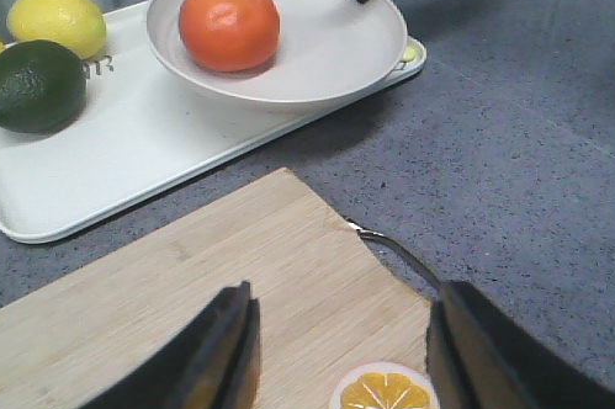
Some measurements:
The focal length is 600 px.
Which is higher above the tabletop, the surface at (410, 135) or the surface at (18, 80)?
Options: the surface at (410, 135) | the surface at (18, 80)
the surface at (18, 80)
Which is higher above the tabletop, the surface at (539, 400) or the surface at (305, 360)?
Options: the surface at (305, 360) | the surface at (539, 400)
the surface at (539, 400)
